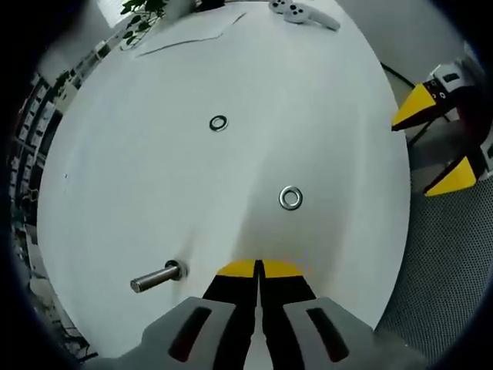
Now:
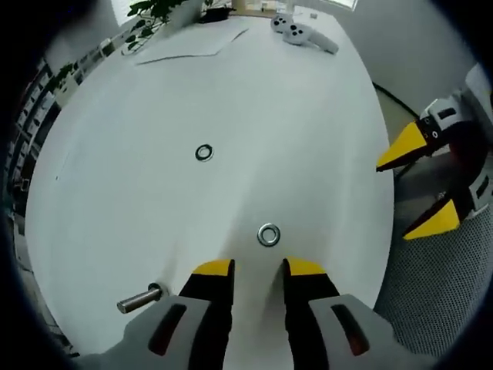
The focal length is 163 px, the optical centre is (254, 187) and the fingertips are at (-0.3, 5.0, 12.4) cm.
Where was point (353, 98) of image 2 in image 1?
[358, 69]
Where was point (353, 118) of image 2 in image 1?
[361, 86]
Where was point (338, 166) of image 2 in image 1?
[352, 128]
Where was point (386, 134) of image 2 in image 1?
[394, 101]
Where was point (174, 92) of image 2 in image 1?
[180, 74]
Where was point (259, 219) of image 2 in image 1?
[279, 183]
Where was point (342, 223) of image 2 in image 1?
[361, 185]
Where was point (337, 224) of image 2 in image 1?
[357, 185]
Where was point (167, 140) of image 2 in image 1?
[179, 116]
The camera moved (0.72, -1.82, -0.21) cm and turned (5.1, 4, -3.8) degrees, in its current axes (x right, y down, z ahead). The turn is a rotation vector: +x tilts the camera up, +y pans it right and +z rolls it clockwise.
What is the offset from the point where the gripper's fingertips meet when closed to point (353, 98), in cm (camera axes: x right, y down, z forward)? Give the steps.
In image 1: (358, 69)
Lens distortion: too large to triangulate
Depth by eye ≈ 19.8 cm
Right of the camera ≈ 15.8 cm
Down from the camera ≈ -14.4 cm
Offset = (right, down, depth) - fingertips = (15.8, -14.4, 19.8) - (-0.3, 5.0, 12.4) = (16.1, -19.4, 7.4) cm
Between the fingers? no
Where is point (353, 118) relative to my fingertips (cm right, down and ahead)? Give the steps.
In image 1: (361, 86)
Lens distortion: too large to triangulate
Depth by eye ≈ 18.3 cm
Right of the camera ≈ 13.9 cm
Down from the camera ≈ -9.7 cm
Offset = (right, down, depth) - fingertips = (13.9, -9.7, 18.3) - (-0.3, 5.0, 12.4) = (14.2, -14.7, 5.9) cm
Between the fingers? no
